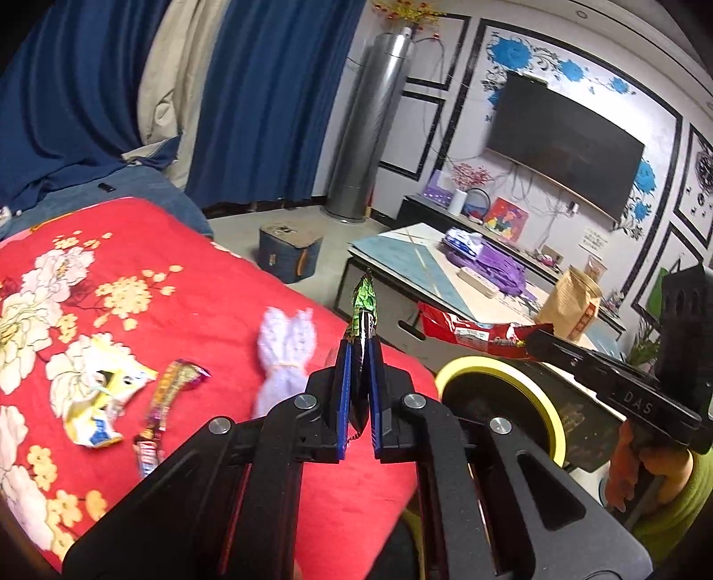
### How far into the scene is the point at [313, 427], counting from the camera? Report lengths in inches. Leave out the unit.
2.7

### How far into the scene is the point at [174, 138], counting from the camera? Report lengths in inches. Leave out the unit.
42.5

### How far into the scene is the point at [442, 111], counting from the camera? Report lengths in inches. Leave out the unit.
77.1

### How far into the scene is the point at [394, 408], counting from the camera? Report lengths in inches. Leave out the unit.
3.0

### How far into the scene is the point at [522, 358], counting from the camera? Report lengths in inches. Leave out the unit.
6.4

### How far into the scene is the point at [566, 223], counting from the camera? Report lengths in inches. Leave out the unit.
64.2

